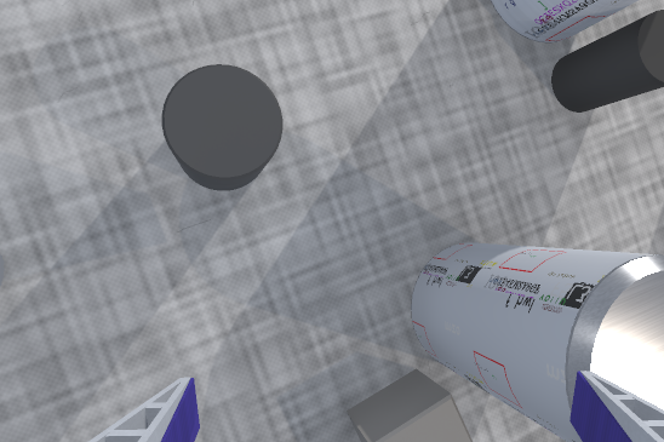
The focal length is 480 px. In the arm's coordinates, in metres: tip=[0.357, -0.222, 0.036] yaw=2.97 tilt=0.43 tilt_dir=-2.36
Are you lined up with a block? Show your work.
Block: pixel (417, 437)
Spot straight below the gripper: (309, 319)
Gap right in the image ≈ 0.038 m
Gap up in the image ≈ -0.044 m
Image right, in the arm's axes = (cos(yaw), sin(yaw)) = (cos(2.97), sin(2.97)) = (-0.985, 0.171)
Image up, in the arm's axes = (-sin(yaw), cos(yaw)) = (-0.171, -0.985)
Move = gap right · image right + gap up · image up = 0.038 · (-0.985, 0.171) + (-0.044) · (-0.171, -0.985) = (-0.030, 0.050) m
Target = tip + move = (0.357, -0.222) + (-0.030, 0.050) = (0.327, -0.172) m
Length of the move = √((-0.030)² + 0.050²) = 0.058 m
Lined up (within 0.02 m)? 0.058 ≥ 0.02, so no
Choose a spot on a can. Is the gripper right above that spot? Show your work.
Can: pixel (582, 323)
Spot straight below the gripper: (309, 319)
Gap right in the image ≈ 0.056 m
Gap up in the image ≈ 0.017 m
Image right, in the arm's axes = (cos(yaw), sin(yaw)) = (cos(2.97), sin(2.97)) = (-0.985, 0.171)
Image up, in the arm's axes = (-sin(yaw), cos(yaw)) = (-0.171, -0.985)
Move = gap right · image right + gap up · image up = 0.056 · (-0.985, 0.171) + 0.017 · (-0.171, -0.985) = (-0.058, -0.007) m
Target = tip + move = (0.357, -0.222) + (-0.058, -0.007) = (0.299, -0.229) m
Length of the move = √((-0.058)² + (-0.007)²) = 0.058 m
Lined up (within 0.02 m)? 0.058 ≥ 0.02, so no
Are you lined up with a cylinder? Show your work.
Cylinder: pixel (222, 126)
Spot straight below the gripper: (309, 319)
Gap right in the image ≈ -0.041 m
Gap up in the image ≈ 0.082 m
Image right, in the arm's axes = (cos(yaw), sin(yaw)) = (cos(2.97), sin(2.97)) = (-0.985, 0.171)
Image up, in the arm's axes = (-sin(yaw), cos(yaw)) = (-0.171, -0.985)
Move = gap right · image right + gap up · image up = -0.041 · (-0.985, 0.171) + 0.082 · (-0.171, -0.985) = (0.026, -0.088) m
Target = tip + move = (0.357, -0.222) + (0.026, -0.088) = (0.383, -0.310) m
Length of the move = √(0.026² + (-0.088)²) = 0.092 m
Lined up (within 0.02 m)? 0.092 ≥ 0.02, so no
